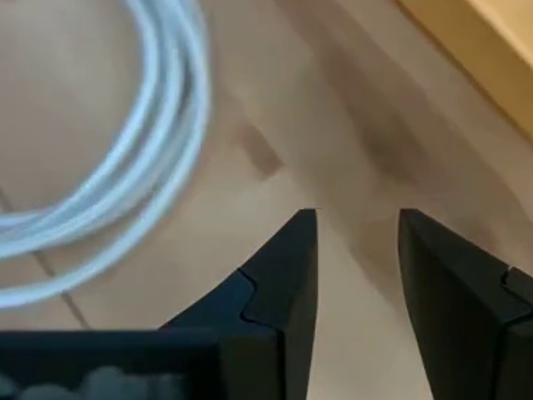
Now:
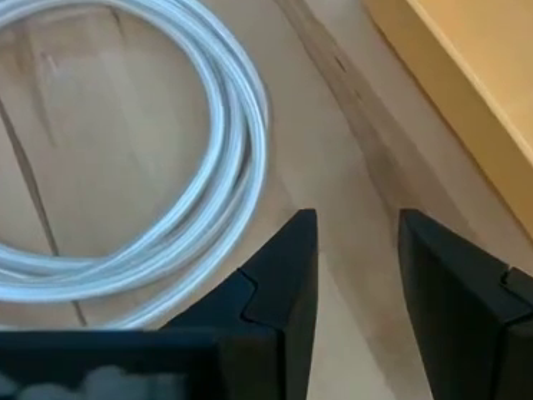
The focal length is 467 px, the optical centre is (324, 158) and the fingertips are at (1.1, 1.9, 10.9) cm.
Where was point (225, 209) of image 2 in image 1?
[172, 138]
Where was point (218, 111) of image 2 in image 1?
[151, 40]
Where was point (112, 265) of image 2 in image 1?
[64, 211]
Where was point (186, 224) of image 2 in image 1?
[134, 159]
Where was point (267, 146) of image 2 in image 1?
[210, 66]
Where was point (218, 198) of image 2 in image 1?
[162, 128]
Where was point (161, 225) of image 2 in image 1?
[106, 165]
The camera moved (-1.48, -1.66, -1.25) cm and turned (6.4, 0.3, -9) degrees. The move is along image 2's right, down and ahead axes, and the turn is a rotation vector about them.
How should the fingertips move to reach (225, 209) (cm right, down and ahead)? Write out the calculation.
Match in image 1: (172, 138)
Lens distortion: small
With the camera's turn undone = (172, 138) rotated by (-6.4, -0.3, 9) degrees = (170, 166)
Disparity in x = 170 − 225 = -55 px
Pixels from centre = 170 − 324 = -154 px
Depth = (focal length × move right − pixels from centre × move ahead) / disparity = (467 × (-1.48) − (-154) × (-1.25)) / (-55) = (-691.16 − 192.5) / (-55) = -883.66 / (-55) = 16.1 cm
Right of the camera = (x − centre x) × depth / focal length = (225 − 324) × 16.1 / 467 = -3.4 cm
Down from the camera = (y − centre y) × depth / focal length = (209 − 158) × 16.1 / 467 = 1.8 cm
Offset = (right, down, depth) − fingertips = (-3.4, 1.8, 16.1) − (1.1, 1.9, 10.9) = (-4.5, -0.1, 5.2) cm
Is that point where the fingertips would close? no
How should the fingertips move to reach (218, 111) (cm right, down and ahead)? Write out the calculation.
Match in image 1: (151, 40)
Lens distortion: small
With the camera's turn undone = (151, 40) rotated by (-6.4, -0.3, 9) degrees = (169, 69)
Disparity in x = 169 − 218 = -49 px
Pixels from centre = 169 − 324 = -155 px
Depth = (focal length × move right − pixels from centre × move ahead) / disparity = (467 × (-1.48) − (-155) × (-1.25)) / (-49) = (-691.16 − 193.75) / (-49) = -884.91 / (-49) = 18.1 cm
Right of the camera = (x − centre x) × depth / focal length = (218 − 324) × 18.1 / 467 = -4.1 cm
Down from the camera = (y − centre y) × depth / focal length = (111 − 158) × 18.1 / 467 = -1.8 cm
Offset = (right, down, depth) − fingertips = (-4.1, -1.8, 18.1) − (1.1, 1.9, 10.9) = (-5.2, -3.7, 7.2) cm
Is that point where the fingertips would close? no
